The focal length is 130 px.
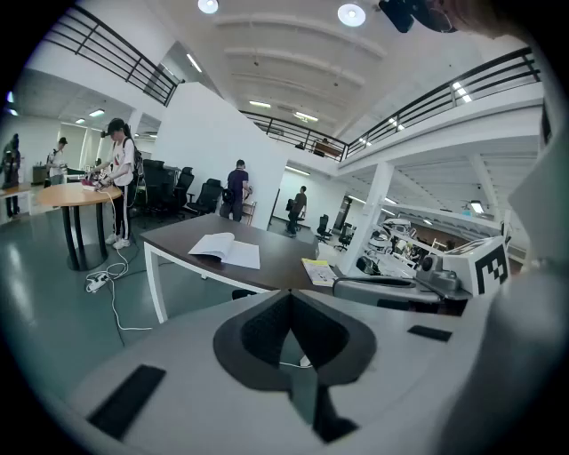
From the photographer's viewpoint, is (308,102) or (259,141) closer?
(259,141)

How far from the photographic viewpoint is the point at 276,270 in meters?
0.672

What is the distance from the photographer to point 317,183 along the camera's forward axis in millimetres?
5632

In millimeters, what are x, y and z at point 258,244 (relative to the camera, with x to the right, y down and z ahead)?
(-198, 141, 914)

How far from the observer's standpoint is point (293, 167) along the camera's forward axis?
522.2cm

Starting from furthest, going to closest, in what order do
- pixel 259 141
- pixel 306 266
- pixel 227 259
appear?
pixel 259 141 → pixel 306 266 → pixel 227 259

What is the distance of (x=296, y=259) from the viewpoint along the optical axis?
34.28 inches

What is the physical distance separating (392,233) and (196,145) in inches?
173.17

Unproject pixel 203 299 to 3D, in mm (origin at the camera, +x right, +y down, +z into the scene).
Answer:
(-832, 753, 1106)

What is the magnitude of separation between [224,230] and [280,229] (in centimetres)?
382.2

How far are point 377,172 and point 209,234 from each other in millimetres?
2904

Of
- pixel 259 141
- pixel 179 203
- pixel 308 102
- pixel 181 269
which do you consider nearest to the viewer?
pixel 181 269

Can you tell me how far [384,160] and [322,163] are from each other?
2.531m

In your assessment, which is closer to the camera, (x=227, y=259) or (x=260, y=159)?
(x=227, y=259)

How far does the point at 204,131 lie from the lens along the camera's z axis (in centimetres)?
260.6

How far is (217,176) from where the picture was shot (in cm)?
287.4

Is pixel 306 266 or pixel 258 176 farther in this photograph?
pixel 258 176

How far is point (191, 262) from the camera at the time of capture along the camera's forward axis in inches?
19.84

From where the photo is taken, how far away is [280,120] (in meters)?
4.059

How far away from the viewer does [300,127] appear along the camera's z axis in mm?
4160

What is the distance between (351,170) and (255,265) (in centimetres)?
394.0

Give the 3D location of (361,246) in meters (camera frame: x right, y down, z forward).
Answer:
(1.422, 0.420, 2.345)

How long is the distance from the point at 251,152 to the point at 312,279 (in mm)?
3101
